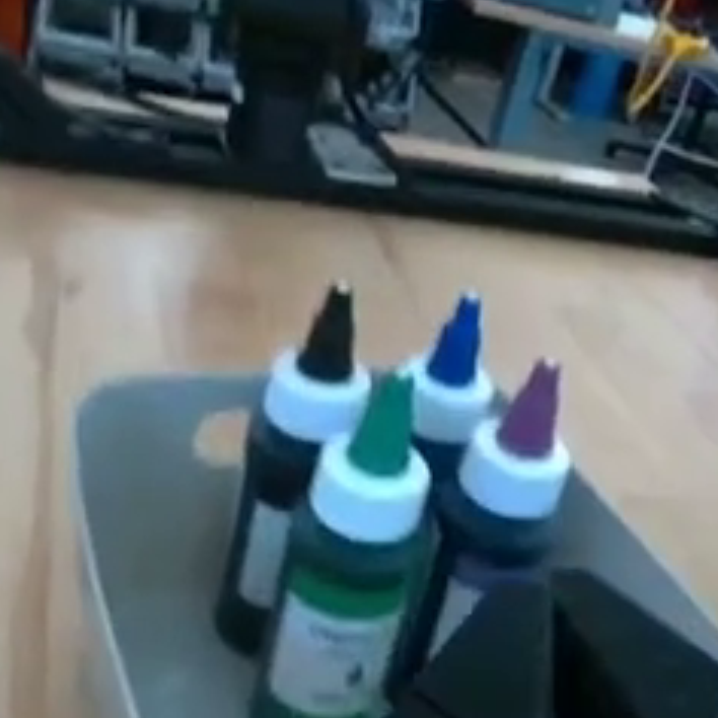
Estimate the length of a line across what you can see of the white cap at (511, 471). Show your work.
Real size: about 2.8 cm
Edges: (462, 457), (561, 487)
Size in pixels = sqrt((561 - 462)^2 + (487 - 457)^2) = 103 px
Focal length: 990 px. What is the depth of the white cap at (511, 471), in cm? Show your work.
Depth = focal length * real size / size in pixels = 990 * 2.8 / 103 = 26.9 cm
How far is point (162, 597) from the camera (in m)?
0.313
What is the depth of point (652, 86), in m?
2.189
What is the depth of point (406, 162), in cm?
71.5
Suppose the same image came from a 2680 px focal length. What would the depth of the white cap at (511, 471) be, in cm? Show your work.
Depth = focal length * real size / size in pixels = 2680 * 2.8 / 103 = 72.9 cm
